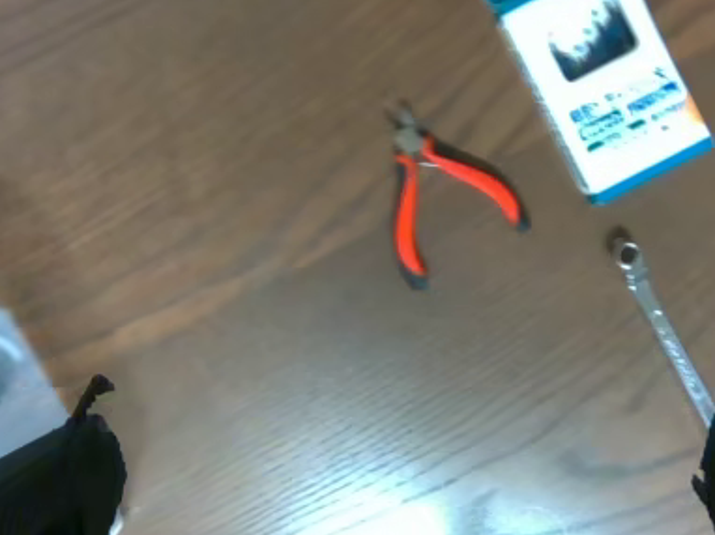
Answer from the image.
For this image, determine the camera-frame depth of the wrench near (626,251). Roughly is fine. Its depth is about 0.37 meters.
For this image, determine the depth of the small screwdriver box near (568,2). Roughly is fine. Its depth is about 0.35 meters.
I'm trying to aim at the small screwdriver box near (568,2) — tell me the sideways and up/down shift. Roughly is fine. Go 0.09 meters to the right and 0.05 meters up.
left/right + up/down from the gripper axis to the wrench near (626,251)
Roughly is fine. The alignment correction needed for the wrench near (626,251) in the end effector's frame is 0.13 meters to the right and 0.09 meters down.
